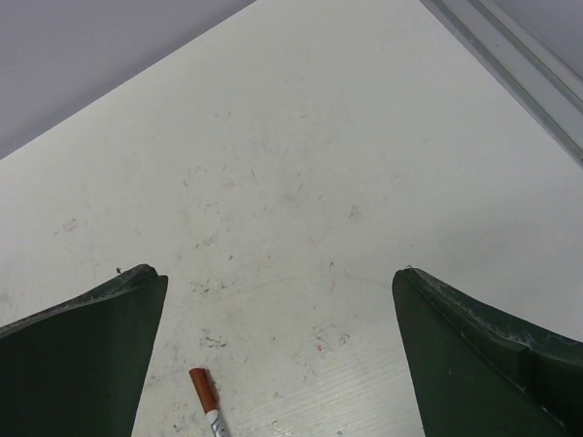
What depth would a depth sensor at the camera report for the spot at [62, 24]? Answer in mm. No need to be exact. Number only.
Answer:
547
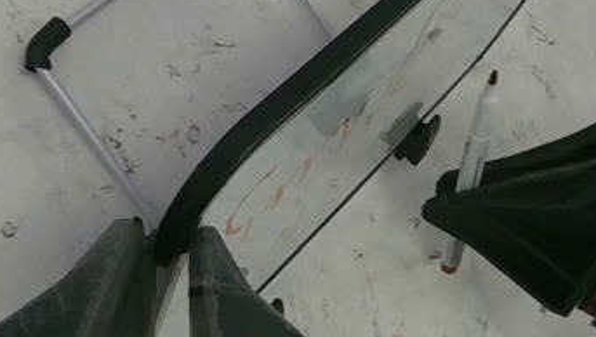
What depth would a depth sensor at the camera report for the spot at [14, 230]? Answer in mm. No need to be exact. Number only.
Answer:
297
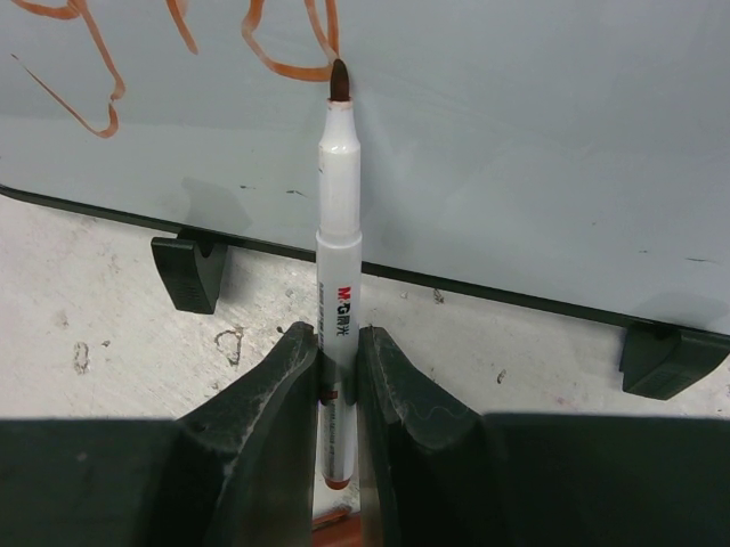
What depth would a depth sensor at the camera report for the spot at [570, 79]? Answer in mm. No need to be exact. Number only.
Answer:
78
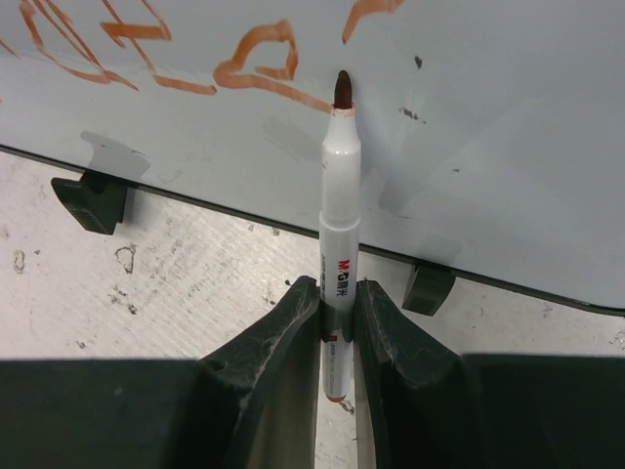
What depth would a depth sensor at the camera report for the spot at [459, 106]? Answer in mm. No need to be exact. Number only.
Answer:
75
